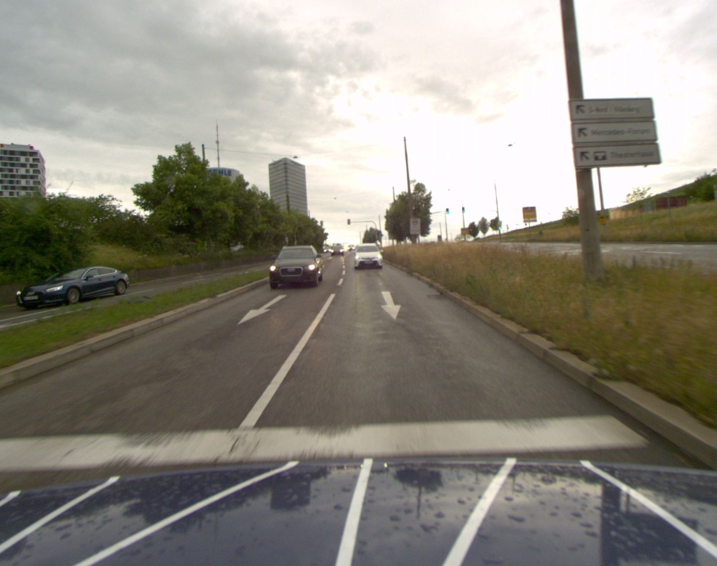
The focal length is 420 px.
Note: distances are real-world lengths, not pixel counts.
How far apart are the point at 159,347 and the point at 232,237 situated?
4030 cm

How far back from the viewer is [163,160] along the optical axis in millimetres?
35468

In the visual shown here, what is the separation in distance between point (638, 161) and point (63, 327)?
12.8 meters

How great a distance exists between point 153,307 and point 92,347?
3939 millimetres

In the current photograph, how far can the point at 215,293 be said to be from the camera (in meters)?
14.2

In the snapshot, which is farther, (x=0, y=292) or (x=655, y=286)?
(x=0, y=292)

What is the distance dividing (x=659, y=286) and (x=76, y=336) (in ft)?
34.6

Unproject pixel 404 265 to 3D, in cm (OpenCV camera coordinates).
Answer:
(268, -107, 2418)

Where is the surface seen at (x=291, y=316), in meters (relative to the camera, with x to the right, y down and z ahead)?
(-1.58, 0.78, 10.26)

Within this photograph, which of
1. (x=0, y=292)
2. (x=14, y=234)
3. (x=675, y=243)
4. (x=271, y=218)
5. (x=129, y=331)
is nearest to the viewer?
(x=129, y=331)

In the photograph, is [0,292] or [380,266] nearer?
[0,292]

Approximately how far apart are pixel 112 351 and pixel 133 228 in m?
28.2

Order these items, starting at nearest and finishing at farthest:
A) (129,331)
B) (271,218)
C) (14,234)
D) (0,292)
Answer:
(129,331) → (0,292) → (14,234) → (271,218)

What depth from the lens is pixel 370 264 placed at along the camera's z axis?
26.1 meters

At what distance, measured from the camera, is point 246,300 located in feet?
44.5

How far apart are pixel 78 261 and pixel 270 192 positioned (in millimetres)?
39551

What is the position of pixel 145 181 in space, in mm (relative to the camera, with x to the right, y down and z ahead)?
(-17982, -8644, 35732)

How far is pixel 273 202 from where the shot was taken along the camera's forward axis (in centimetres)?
5711

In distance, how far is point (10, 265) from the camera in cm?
1857

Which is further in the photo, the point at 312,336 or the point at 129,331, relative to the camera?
the point at 129,331

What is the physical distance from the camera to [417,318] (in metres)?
9.20

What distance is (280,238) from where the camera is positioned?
67.4 meters

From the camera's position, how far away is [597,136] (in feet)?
28.9
